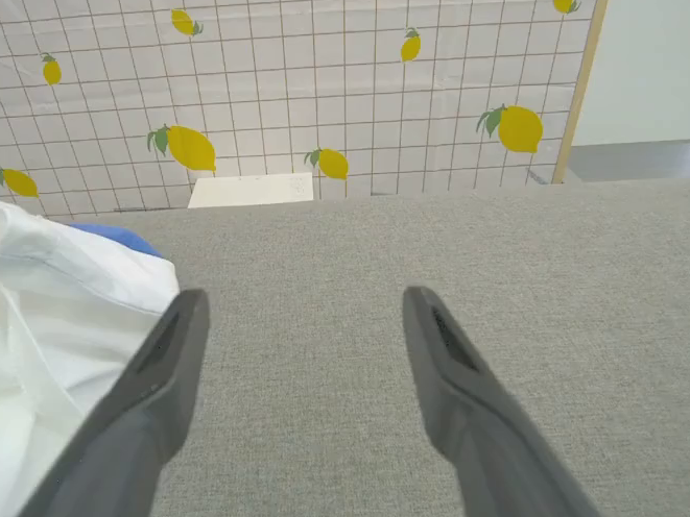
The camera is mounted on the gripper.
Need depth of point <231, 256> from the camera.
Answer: about 36.9 centimeters
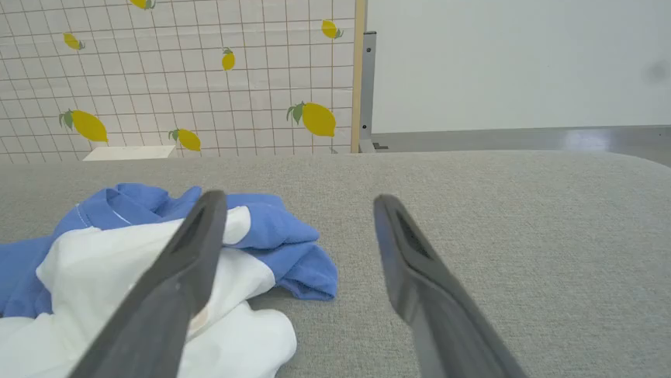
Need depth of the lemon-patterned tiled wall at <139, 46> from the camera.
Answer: about 80.4 centimeters
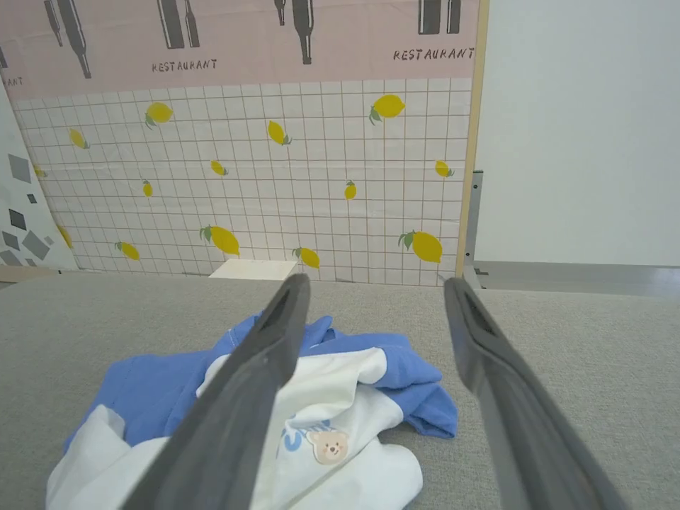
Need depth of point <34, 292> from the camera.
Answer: about 51.1 centimeters
